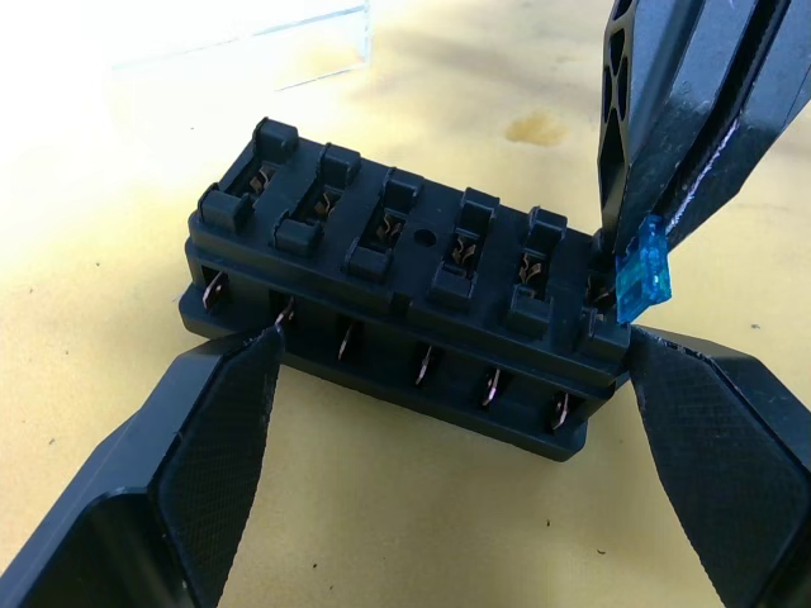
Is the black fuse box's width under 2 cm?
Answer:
no
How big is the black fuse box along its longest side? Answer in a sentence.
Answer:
The longest side of the black fuse box is approximately 8.9 cm.
